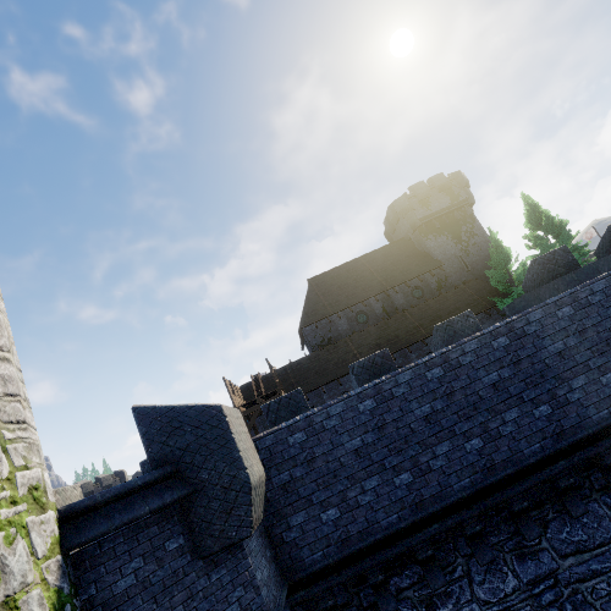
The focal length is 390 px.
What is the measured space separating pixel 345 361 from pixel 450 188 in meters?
21.6

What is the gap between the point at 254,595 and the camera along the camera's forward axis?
202 inches

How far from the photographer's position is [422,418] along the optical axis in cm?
749

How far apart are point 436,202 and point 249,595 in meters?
40.8

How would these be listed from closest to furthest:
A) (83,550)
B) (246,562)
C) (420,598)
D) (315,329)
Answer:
(83,550) → (246,562) → (420,598) → (315,329)

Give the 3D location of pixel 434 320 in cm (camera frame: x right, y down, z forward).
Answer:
(1131, 145, 3433)

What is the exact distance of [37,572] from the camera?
3464 millimetres

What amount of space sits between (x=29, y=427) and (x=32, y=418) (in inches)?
10.8

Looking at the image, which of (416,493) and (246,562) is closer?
(246,562)

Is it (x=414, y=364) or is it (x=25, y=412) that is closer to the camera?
(x=25, y=412)

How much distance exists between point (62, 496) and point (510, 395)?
10.6 metres

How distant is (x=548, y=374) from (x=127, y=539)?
25.5 ft

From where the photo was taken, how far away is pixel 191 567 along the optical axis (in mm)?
4827

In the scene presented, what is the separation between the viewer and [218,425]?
5.46 m

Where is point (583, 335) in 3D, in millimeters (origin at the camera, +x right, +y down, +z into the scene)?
(5613, 631, 7917)

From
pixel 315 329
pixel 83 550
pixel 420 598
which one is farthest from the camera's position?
pixel 315 329

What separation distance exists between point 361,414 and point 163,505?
158 inches

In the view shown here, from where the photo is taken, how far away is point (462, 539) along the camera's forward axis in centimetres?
724

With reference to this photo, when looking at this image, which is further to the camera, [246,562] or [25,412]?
[246,562]

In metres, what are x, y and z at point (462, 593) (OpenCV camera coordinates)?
(2.91, 5.35, 6.95)

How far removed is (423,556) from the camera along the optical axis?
6.85m

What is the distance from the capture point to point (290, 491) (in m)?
7.14

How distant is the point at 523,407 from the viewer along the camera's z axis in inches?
295
